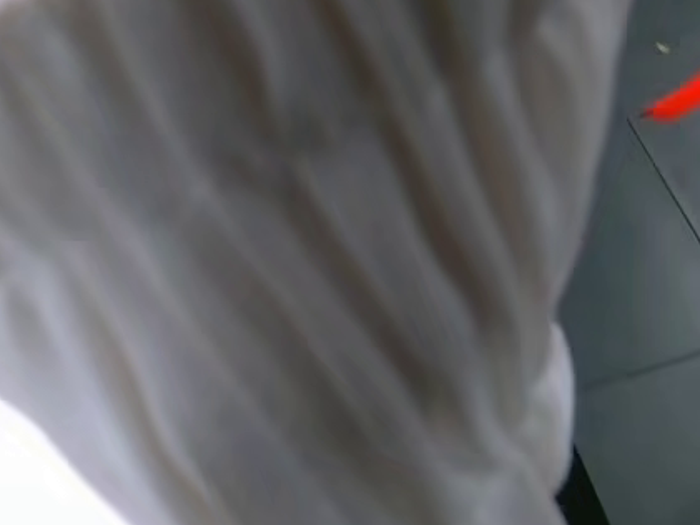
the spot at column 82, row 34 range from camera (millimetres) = 77
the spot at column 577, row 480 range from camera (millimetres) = 77
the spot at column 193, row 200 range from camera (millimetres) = 80
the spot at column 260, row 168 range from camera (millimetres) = 81
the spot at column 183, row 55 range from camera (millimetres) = 80
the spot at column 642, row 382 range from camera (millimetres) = 952
